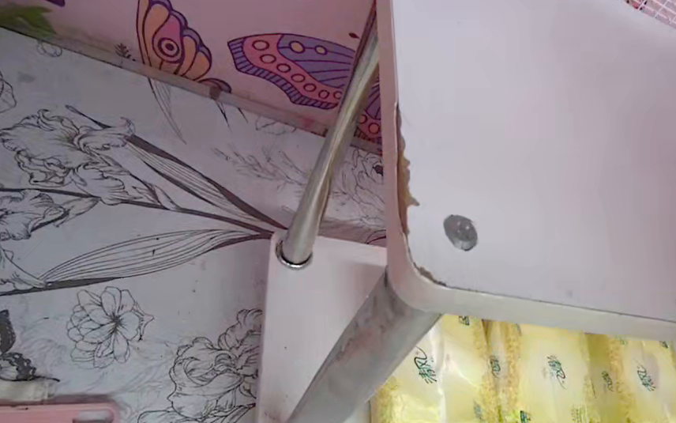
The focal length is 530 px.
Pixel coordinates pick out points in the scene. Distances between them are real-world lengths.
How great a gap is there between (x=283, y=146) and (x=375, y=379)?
41.6cm

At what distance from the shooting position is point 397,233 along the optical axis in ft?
0.52

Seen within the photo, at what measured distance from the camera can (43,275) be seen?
1.602 ft

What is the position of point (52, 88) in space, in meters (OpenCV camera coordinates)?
(-0.244, -0.098, 0.584)

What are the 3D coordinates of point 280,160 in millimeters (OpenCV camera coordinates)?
(-53, -47, 611)

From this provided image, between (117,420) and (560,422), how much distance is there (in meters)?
0.34

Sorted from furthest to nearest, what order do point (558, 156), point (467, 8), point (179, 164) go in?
1. point (179, 164)
2. point (467, 8)
3. point (558, 156)

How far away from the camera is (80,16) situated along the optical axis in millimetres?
613

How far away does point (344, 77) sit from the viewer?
61.6cm

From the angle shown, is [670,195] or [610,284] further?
[670,195]

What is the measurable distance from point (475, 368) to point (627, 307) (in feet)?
0.85

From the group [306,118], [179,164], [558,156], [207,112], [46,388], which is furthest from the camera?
[306,118]

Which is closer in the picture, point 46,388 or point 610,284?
point 610,284

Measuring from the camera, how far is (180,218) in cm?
54.6

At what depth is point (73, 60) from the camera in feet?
1.99

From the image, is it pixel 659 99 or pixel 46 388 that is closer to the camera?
pixel 659 99

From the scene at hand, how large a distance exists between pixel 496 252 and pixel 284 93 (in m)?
0.51

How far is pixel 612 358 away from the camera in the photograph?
450mm

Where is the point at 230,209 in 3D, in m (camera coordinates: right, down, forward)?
(-0.095, 0.002, 0.563)

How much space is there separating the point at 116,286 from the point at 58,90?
0.640 feet

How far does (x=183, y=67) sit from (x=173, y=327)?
0.899ft

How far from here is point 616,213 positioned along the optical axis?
18.8cm

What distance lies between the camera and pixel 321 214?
413 millimetres
